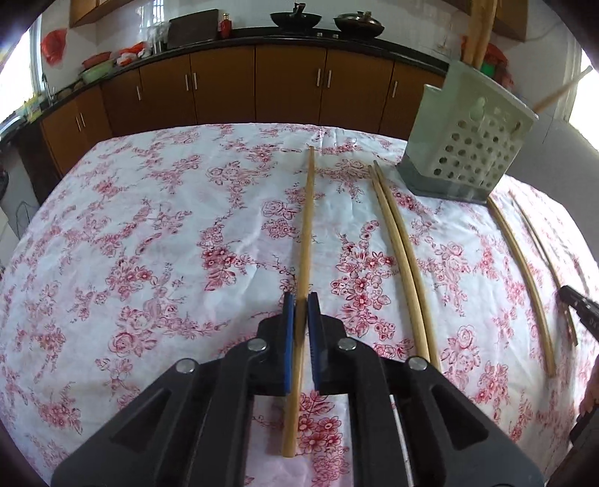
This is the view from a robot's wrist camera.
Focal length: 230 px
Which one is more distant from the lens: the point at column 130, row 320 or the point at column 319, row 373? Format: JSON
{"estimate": "point at column 130, row 320"}
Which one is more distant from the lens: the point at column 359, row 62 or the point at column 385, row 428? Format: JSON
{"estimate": "point at column 359, row 62"}
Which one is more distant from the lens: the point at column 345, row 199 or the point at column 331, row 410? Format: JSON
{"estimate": "point at column 345, row 199"}
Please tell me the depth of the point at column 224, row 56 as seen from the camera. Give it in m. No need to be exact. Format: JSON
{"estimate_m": 0.90}
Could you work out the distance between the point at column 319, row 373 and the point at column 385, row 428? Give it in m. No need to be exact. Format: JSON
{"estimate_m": 0.03}
